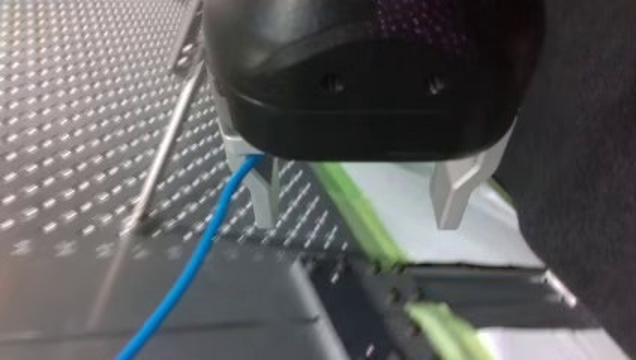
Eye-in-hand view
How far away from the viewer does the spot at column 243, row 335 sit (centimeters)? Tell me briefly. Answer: The spot at column 243, row 335 lies at roughly 26.1 cm from the camera.
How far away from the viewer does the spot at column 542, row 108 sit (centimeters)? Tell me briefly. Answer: The spot at column 542, row 108 lies at roughly 76.1 cm from the camera.
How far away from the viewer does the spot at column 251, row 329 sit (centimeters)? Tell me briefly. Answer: The spot at column 251, row 329 lies at roughly 26.7 cm from the camera.
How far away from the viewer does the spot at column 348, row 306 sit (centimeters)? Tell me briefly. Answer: The spot at column 348, row 306 lies at roughly 32.2 cm from the camera.
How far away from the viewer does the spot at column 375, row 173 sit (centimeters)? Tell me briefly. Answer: The spot at column 375, row 173 lies at roughly 56.0 cm from the camera.
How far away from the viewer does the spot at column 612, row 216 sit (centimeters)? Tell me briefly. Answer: The spot at column 612, row 216 lies at roughly 57.0 cm from the camera.
